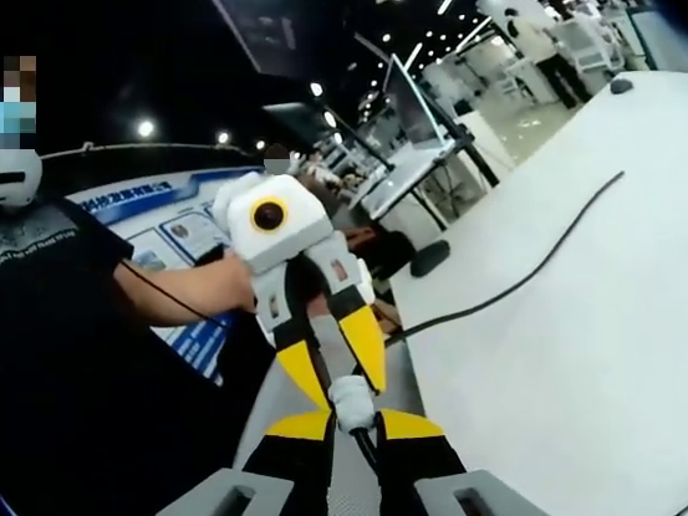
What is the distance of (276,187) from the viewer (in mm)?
177

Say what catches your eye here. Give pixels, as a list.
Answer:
- dark cable (366, 448)

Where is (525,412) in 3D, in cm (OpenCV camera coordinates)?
(16.9, 13.7, 16.8)

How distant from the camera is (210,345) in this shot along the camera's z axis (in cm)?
144.6

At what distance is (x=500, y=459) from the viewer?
149 mm

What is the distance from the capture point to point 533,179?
439 mm

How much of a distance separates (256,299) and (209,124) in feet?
10.755

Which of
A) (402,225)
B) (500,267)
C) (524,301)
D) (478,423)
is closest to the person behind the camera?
(478,423)

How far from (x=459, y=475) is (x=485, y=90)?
5.744 meters

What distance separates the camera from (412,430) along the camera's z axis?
78mm

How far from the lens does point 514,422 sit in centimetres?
16.9

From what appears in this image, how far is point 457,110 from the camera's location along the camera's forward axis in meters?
4.234

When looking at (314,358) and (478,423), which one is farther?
(478,423)

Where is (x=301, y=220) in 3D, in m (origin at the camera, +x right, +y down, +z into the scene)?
(-0.030, -0.027, 0.184)

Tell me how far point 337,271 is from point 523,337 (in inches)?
8.83

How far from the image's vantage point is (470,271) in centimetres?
40.6

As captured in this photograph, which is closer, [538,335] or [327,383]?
[327,383]

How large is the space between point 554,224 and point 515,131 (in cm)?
363.9
